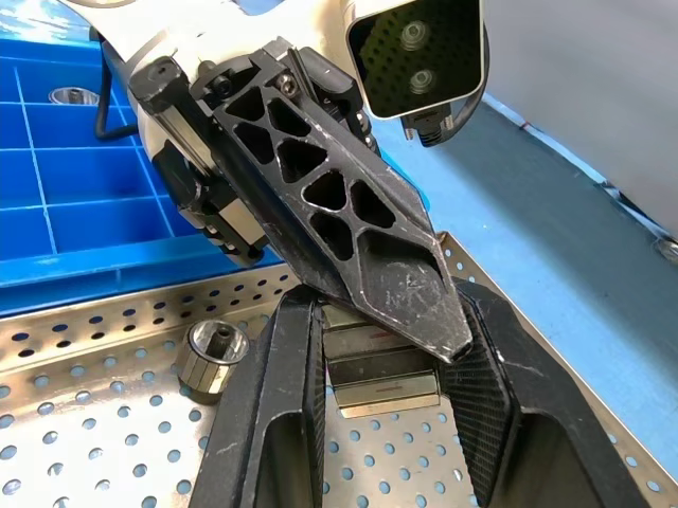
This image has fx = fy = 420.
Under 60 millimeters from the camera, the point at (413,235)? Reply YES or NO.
NO
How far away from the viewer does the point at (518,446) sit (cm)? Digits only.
6.1
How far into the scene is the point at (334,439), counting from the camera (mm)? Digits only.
221
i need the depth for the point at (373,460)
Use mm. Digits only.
221
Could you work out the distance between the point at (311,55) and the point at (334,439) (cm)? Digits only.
18.8
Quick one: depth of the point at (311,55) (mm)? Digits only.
111
